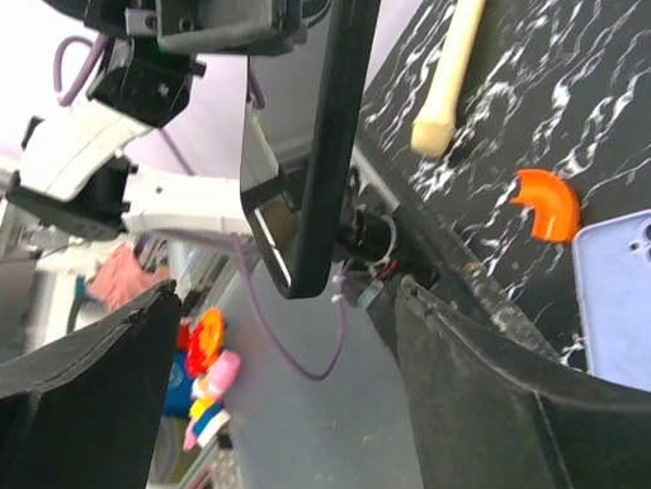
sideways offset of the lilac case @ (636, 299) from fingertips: 26.8 centimetres to the right
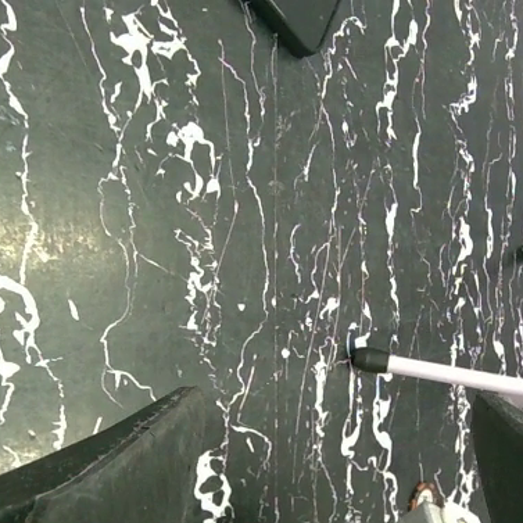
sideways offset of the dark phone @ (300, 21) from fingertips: 2.7 centimetres to the left
